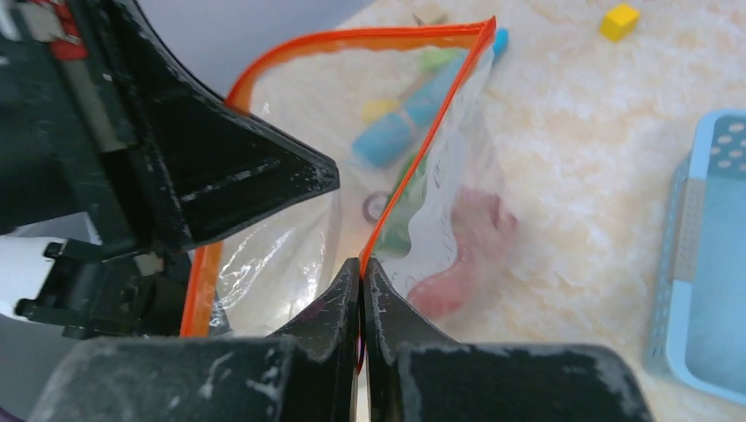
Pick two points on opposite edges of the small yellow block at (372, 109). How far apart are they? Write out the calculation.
Real span ≈ 4.4 cm
Opposite edges: (361, 116), (393, 99)
Span in the image = √((393 − 361)² + (116 − 99)²) = 36 px
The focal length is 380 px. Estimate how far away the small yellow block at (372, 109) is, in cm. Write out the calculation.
Depth = focal length × real span / span in the image = 380 × 4.4 / 36 = 46.4 cm
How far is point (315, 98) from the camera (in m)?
0.51
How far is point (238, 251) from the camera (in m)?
0.43
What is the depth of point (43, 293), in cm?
29.0
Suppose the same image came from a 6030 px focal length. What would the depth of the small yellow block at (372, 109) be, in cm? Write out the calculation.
Depth = focal length × real span / span in the image = 6030 × 4.4 / 36 = 737.0 cm
